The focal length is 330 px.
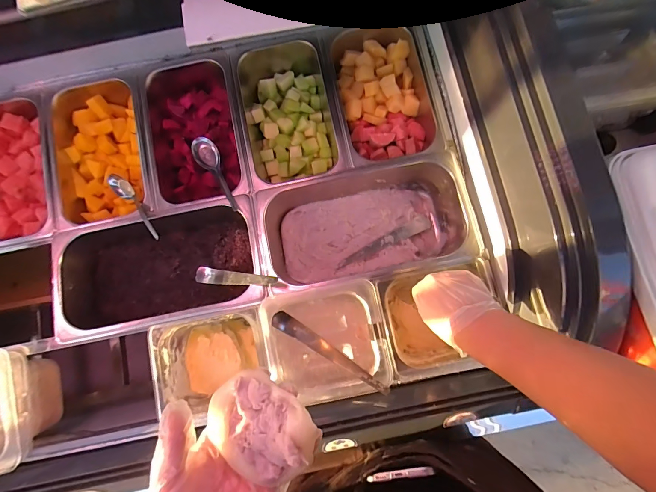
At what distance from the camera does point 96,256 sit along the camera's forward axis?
0.603 m

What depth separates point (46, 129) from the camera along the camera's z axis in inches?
23.37

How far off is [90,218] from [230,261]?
10.52 inches

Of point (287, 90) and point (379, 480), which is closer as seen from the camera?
point (379, 480)

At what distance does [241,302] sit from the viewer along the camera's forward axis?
1.678 ft

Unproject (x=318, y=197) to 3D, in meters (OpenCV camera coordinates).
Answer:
(-0.018, -0.089, 0.608)

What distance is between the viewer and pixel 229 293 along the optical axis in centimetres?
56.2

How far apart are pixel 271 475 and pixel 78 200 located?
1.936 ft

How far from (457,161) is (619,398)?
14.63 inches

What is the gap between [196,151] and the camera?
0.590 meters

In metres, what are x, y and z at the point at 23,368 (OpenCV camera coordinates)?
(-0.467, 0.187, 0.508)

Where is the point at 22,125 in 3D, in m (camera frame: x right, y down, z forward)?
(-0.580, -0.228, 0.629)

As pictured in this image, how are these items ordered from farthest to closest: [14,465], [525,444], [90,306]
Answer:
[525,444] → [90,306] → [14,465]

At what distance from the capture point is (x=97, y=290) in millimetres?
595

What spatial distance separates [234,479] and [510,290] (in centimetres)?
41.5

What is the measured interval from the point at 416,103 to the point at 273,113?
0.258 m

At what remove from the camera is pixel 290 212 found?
0.607m

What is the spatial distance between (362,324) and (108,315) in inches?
17.24

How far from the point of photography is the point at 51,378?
57.7cm

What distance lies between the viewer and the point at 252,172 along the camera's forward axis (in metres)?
0.552

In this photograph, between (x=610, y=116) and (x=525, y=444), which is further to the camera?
(x=525, y=444)

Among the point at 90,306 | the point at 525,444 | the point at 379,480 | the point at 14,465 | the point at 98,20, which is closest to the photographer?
the point at 379,480

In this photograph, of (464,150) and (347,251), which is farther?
(347,251)
